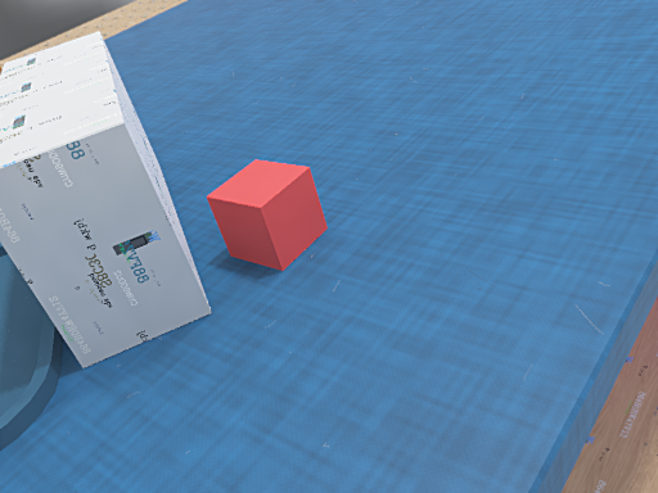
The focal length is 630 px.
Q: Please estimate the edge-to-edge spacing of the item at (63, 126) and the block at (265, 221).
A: Roughly 22 millimeters
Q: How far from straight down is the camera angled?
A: Roughly 57 deg
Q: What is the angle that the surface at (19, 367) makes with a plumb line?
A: Roughly 90 deg
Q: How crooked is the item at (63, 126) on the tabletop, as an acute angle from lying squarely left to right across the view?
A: Roughly 69 deg
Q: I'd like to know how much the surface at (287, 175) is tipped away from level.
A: Roughly 1 deg
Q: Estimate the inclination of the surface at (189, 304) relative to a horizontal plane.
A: Roughly 90 deg
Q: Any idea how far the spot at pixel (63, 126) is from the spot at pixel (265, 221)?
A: Roughly 111 millimeters
